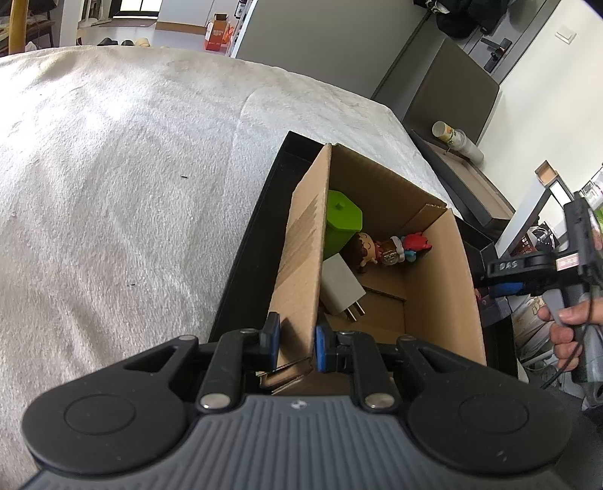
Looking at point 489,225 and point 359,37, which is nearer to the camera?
point 489,225

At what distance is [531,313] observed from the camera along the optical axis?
55.8cm

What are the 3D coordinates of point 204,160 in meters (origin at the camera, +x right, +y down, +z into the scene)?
(-0.105, -0.111, 0.294)

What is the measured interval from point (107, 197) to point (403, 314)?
31.0cm

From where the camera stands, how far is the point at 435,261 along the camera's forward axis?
25.7 cm

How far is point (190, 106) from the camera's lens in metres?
0.346

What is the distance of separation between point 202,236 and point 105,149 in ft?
0.532

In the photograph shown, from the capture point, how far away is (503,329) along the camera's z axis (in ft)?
1.081

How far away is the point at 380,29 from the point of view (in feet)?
3.432

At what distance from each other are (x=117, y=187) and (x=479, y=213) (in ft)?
2.154

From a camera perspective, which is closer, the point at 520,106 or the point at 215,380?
the point at 215,380

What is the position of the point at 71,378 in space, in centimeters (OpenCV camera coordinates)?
(-15.0, 7.9, 13.0)

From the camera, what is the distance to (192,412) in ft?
0.180

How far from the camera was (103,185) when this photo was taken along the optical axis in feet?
0.719

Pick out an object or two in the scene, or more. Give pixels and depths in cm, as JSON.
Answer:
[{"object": "box", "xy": [301, 264], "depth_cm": 18.2}]

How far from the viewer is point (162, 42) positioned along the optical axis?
125.5 cm

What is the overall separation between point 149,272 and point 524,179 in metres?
1.028

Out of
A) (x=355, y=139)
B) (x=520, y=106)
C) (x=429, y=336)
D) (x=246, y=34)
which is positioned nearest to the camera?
(x=429, y=336)
